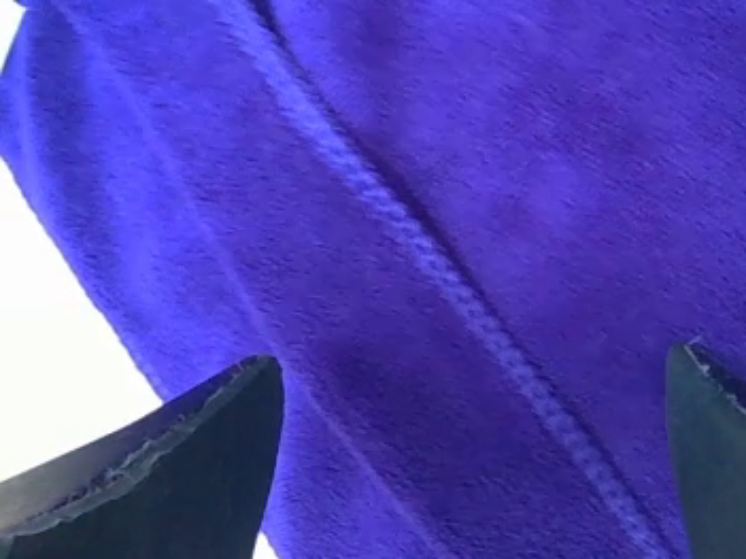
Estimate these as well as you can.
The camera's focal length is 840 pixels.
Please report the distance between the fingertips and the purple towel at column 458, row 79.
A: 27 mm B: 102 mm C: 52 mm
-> C
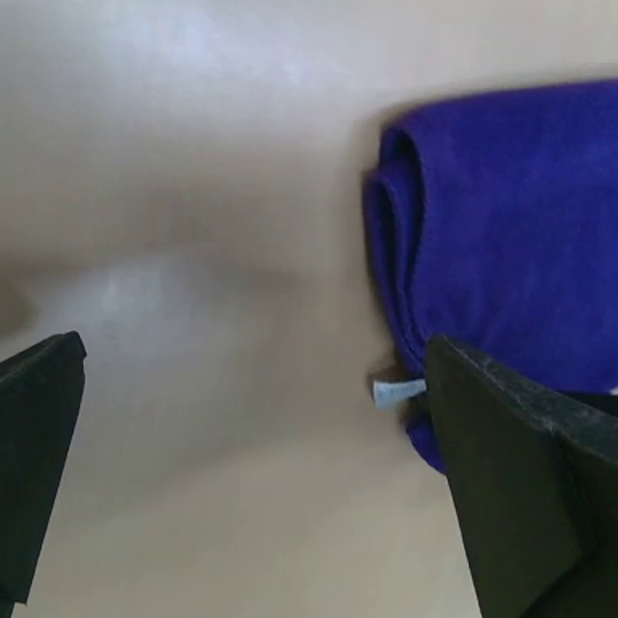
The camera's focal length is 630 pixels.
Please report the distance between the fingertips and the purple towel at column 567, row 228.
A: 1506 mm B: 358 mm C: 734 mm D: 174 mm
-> D
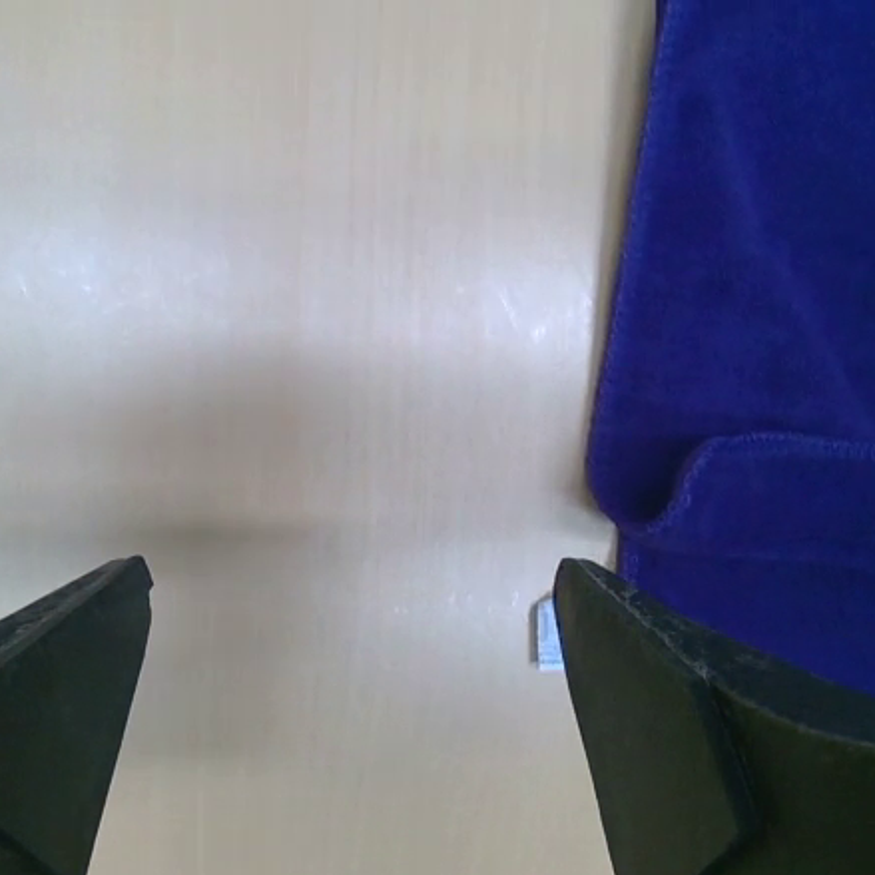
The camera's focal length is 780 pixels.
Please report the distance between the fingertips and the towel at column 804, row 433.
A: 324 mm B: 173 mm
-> B
